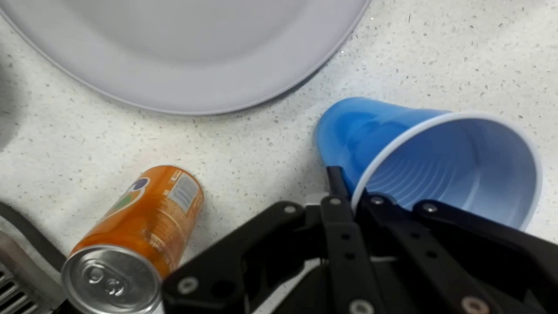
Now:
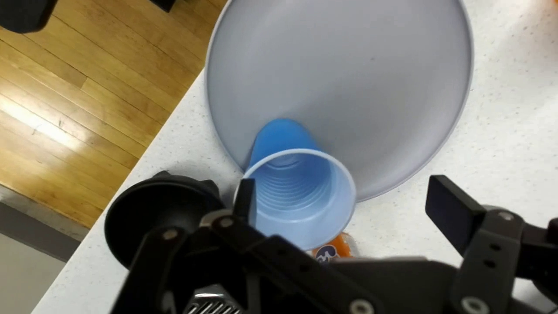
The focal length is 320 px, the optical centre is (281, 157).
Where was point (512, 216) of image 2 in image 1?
on the gripper
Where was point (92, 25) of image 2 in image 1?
out of view
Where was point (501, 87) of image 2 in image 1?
out of view
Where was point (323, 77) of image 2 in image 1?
out of view
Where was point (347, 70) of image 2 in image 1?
out of view
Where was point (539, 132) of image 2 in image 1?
[521, 52]
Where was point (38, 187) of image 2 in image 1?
out of view
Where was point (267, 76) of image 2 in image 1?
out of view
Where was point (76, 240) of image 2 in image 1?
out of view
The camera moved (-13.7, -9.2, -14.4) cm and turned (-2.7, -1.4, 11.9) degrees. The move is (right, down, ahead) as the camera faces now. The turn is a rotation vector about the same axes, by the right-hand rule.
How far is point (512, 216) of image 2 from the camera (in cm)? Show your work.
Match in image 1: it moves with the camera, so can't triangulate
Estimated depth ≈ 11.6 cm
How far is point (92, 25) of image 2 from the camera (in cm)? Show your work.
Match in image 1: out of view, so can't triangulate
Estimated depth ≈ 107.8 cm
